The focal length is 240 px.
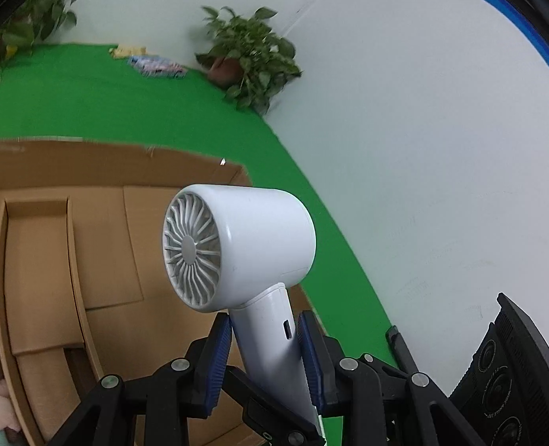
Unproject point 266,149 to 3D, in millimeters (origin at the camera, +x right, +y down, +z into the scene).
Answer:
(-21, -222, 709)

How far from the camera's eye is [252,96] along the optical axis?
0.79 m

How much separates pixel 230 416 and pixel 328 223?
0.55m

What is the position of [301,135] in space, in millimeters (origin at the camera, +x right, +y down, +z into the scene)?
(92, -304, 799)

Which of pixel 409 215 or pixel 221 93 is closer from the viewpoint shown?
pixel 409 215

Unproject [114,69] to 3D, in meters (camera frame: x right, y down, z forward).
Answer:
(-0.447, -0.468, 0.486)

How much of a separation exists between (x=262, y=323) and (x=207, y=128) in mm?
573

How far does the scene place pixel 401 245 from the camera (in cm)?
58.4

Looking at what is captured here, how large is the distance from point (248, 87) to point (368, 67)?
16.39 inches

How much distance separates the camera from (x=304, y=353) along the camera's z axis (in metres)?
0.09

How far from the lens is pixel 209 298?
87 millimetres

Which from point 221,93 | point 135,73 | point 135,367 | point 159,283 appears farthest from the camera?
point 221,93

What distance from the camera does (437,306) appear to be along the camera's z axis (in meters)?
0.51

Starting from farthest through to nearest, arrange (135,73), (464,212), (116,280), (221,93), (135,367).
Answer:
(221,93), (135,73), (464,212), (116,280), (135,367)

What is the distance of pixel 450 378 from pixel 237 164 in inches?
29.77

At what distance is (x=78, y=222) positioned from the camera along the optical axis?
0.729 feet

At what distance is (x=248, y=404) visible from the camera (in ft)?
0.28

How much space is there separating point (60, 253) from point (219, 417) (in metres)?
0.23

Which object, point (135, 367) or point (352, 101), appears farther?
point (352, 101)

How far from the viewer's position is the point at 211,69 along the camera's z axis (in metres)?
0.82

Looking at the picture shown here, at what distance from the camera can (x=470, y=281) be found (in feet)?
1.48

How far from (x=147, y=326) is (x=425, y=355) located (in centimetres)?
67.9
